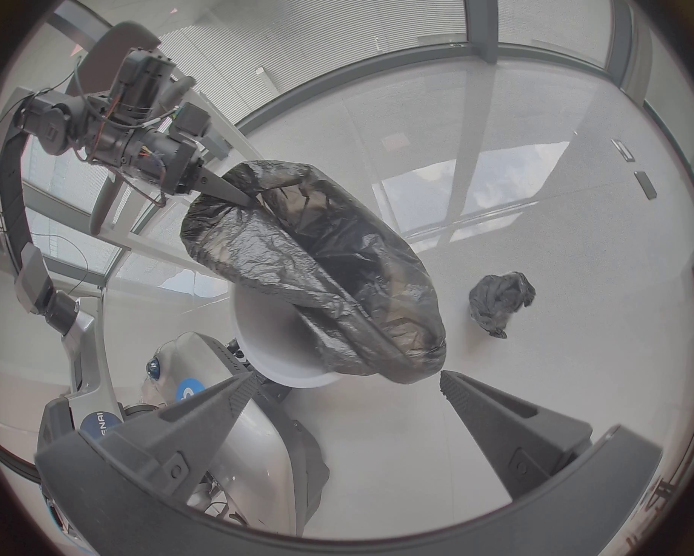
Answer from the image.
**Question:** Which of pixel (347, 363) or pixel (257, 311) is the shorter distance from the camera?
**Answer:** Pixel (347, 363)

**Question:** I need to know if pixel (359, 127) is closer than 24 cm to the camera.
**Answer:** No

**Question:** Out of pixel (238, 334) and pixel (409, 102), which is closer in?
**Answer:** Pixel (238, 334)

**Question:** depth of pixel (443, 208)
(in cm)
**Answer:** 42.7 cm

**Question:** Say how far pixel (238, 334) is from pixel (359, 127). (in cm)
**Answer:** 72.7 cm

